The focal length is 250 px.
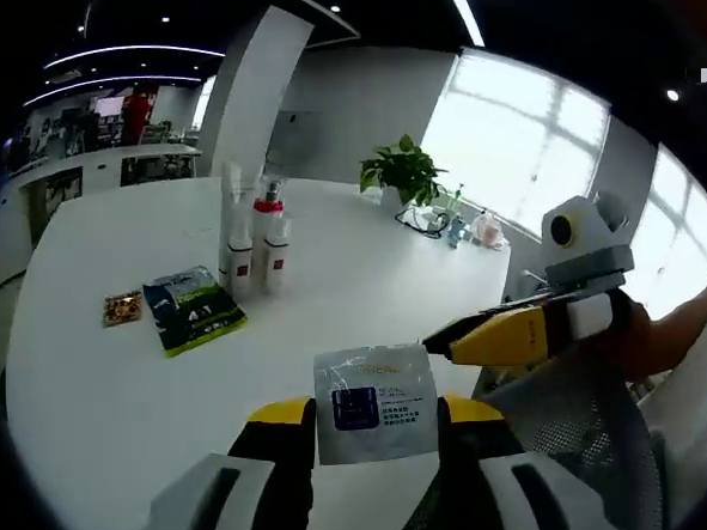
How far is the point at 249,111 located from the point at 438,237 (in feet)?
7.906

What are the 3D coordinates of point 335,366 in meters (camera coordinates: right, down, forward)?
(-0.010, 0.053, 0.125)

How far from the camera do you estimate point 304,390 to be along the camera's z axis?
235 millimetres

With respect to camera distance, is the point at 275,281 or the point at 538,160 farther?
the point at 538,160

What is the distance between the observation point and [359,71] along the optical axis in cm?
243.4

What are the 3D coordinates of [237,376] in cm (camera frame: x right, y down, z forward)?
(-12.3, 11.2, 22.4)

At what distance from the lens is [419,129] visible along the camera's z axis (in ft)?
7.388

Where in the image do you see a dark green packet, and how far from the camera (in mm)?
(194, 309), 281 mm

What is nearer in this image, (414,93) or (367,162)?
(367,162)

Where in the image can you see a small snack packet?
(122, 308)

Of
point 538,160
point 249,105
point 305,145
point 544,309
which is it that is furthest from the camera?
point 305,145

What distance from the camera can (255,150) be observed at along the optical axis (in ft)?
8.187

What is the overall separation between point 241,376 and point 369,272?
0.352 metres

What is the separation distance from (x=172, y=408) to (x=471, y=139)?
2.641 metres

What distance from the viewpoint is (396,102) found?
2303mm

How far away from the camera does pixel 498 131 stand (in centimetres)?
186.4

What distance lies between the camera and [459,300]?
521mm

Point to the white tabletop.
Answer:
(122,376)

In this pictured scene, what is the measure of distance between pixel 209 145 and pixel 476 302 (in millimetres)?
2798

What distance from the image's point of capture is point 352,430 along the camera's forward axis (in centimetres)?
10.3

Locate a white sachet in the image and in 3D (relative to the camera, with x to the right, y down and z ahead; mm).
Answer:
(375, 402), at (10, 67, 110)
